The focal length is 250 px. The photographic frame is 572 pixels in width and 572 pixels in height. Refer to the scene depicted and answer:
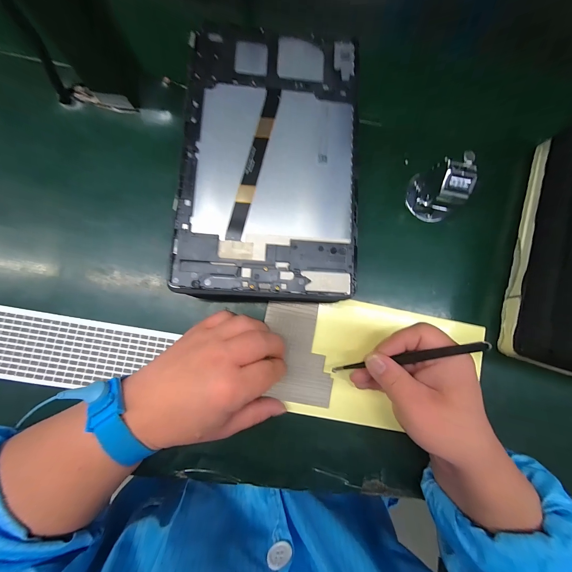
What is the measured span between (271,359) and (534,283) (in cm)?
26.7

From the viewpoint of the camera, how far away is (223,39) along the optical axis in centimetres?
22.5

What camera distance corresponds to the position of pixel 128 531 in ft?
0.654

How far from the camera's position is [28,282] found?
239 mm

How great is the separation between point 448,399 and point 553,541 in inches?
4.03

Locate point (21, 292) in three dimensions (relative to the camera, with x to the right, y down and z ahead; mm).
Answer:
(-255, 6, 241)

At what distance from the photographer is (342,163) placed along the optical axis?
0.220 metres

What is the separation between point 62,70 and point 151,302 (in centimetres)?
24.0

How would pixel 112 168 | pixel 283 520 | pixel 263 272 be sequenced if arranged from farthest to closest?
pixel 112 168
pixel 283 520
pixel 263 272

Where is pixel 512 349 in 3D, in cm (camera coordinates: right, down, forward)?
(22.7, 6.4, 25.0)

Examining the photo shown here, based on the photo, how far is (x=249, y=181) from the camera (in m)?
0.214

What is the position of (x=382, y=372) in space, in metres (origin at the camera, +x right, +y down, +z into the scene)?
(0.078, 0.070, 0.203)

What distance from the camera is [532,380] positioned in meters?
0.333

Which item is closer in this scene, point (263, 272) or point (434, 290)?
point (263, 272)

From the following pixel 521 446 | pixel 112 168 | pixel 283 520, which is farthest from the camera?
pixel 521 446

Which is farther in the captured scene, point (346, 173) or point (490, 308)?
point (490, 308)

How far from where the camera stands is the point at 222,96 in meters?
0.221

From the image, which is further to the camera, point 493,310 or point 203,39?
point 493,310

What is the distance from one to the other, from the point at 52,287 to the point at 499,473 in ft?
1.335

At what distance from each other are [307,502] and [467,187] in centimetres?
33.5

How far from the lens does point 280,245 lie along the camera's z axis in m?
0.205

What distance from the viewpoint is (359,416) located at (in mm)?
245

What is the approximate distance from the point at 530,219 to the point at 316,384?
0.291 m
